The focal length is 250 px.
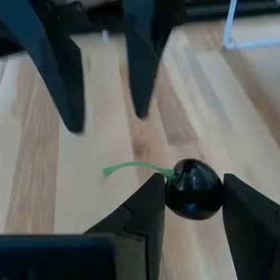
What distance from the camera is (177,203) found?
92 mm

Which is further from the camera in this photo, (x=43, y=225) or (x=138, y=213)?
(x=43, y=225)

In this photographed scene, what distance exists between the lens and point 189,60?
41.0cm

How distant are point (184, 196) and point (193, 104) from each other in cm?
26.8

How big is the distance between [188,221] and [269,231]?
0.19 metres

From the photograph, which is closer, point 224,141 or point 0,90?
point 224,141

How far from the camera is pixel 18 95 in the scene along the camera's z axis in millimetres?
381

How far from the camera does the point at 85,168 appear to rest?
0.960ft

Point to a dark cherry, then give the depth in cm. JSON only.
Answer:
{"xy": [194, 187], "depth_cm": 9.1}

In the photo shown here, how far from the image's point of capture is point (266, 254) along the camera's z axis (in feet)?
0.20

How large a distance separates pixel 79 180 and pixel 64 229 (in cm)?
5.3

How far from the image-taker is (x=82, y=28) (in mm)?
471

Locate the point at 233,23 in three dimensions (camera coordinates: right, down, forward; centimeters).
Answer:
(18.6, -23.1, 47.9)

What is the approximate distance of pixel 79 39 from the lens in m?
0.47

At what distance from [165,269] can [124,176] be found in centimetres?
10.4

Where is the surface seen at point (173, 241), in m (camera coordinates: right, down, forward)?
(0.031, 0.095, 0.232)

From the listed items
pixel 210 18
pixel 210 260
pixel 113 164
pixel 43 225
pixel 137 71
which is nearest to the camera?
pixel 137 71

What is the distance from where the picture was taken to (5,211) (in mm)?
269
